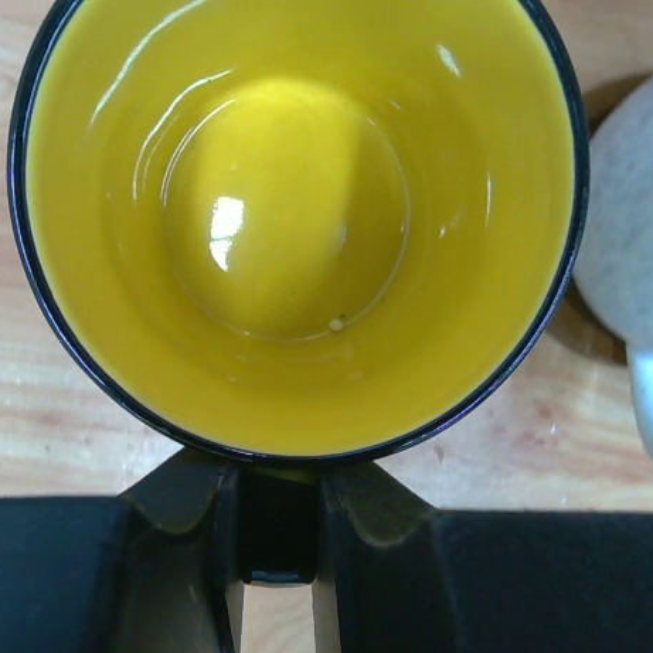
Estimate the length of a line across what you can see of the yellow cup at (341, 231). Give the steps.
Physical size ≈ 8.8 cm
Opposite edges: (16, 231), (580, 231)
Size in the image = 580 - 16 = 564 px
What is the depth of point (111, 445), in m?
0.212
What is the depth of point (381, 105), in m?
0.126
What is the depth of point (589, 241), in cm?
16.5
